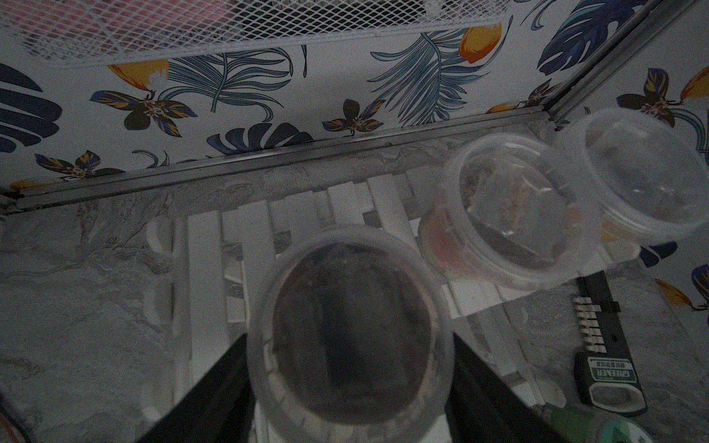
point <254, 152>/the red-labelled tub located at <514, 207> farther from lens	point <254, 152>
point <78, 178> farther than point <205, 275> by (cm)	31.2
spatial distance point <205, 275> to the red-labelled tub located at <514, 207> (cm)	17.4
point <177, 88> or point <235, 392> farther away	point <177, 88>
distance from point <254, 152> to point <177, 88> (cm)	16.7
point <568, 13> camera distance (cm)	41.4
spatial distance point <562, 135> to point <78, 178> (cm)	70.7
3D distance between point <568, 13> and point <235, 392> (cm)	63.5
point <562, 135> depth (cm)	14.0
